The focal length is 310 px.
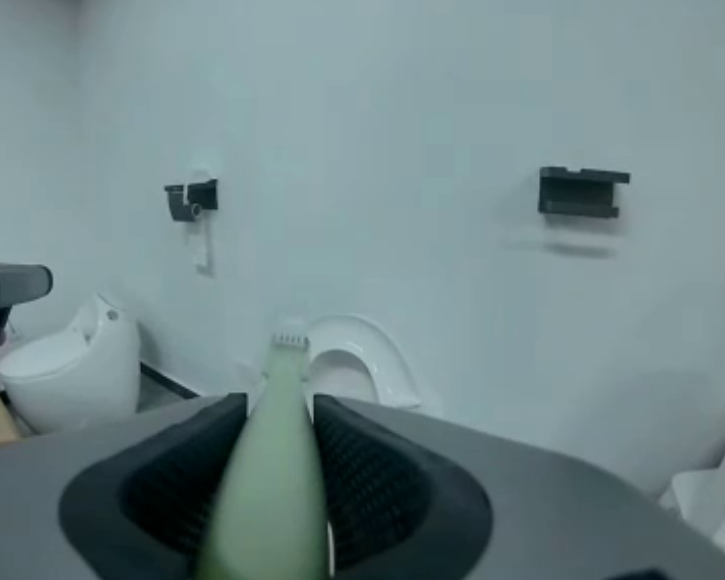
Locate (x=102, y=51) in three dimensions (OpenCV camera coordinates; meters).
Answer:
(-1.278, -1.224, 0.919)

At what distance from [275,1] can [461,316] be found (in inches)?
41.93

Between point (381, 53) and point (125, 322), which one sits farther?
point (125, 322)

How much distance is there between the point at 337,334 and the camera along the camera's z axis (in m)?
0.588

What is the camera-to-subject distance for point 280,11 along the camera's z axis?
67.3 centimetres

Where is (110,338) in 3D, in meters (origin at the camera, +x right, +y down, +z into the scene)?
(-1.032, 0.243, 1.022)

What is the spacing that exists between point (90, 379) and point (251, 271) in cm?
86.2

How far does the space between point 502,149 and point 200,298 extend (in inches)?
45.56

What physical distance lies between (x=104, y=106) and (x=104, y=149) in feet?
0.755

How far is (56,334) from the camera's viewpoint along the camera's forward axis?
3.294 ft

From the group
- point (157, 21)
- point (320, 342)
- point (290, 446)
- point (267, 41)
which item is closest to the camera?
point (290, 446)

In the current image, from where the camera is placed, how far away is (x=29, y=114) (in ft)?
2.801

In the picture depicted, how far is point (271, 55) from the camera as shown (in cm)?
73.3

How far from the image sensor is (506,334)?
31.55 inches

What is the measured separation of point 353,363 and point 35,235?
5.957ft

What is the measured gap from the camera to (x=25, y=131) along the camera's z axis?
0.862 m

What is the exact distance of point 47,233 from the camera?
3.659 ft

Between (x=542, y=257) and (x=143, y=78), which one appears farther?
(x=143, y=78)

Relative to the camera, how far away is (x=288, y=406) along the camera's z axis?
111mm

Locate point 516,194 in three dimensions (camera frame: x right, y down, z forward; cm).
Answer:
(36.4, -21.0, 68.8)

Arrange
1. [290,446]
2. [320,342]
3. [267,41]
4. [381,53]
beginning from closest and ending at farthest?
[290,446]
[320,342]
[381,53]
[267,41]

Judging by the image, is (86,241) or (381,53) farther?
(86,241)

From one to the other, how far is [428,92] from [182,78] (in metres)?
0.901
